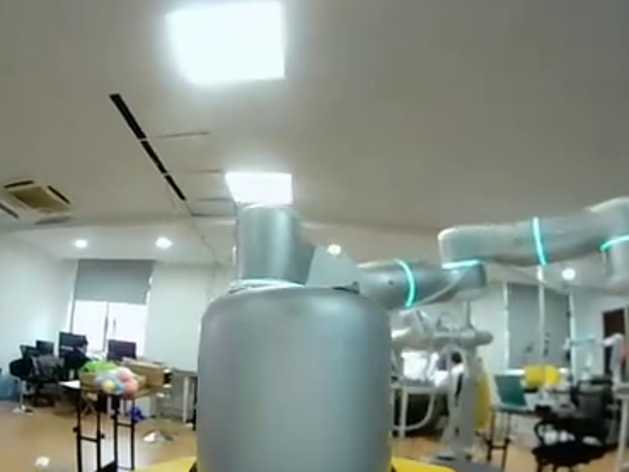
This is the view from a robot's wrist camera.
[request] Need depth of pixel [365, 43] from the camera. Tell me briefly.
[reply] Somewhere near 1.85 meters.
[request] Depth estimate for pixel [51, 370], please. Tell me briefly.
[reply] 3.88 meters, roughly.
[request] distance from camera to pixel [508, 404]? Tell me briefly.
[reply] Estimated at 1.99 meters.
